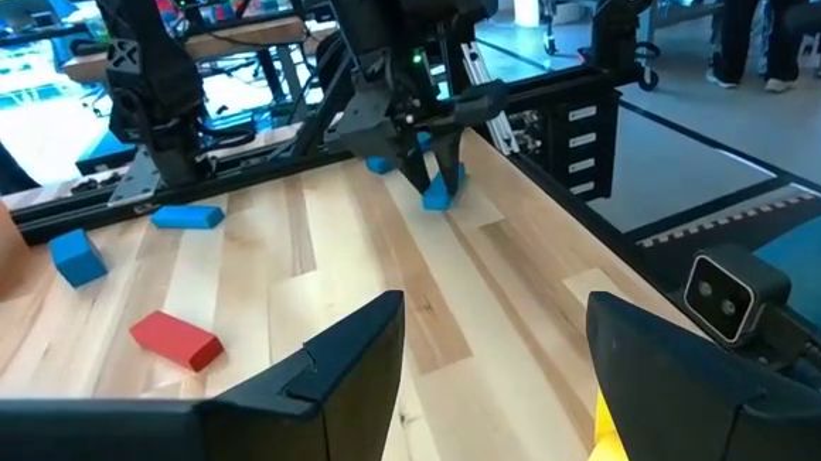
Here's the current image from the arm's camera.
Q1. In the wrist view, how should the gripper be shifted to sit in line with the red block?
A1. Adjust 201 mm to the left and 132 mm down.

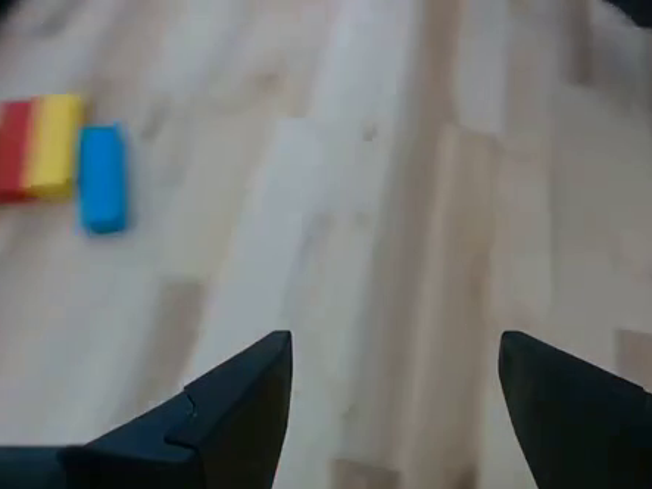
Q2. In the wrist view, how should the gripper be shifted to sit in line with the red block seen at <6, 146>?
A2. Adjust 232 mm to the left and 27 mm up.

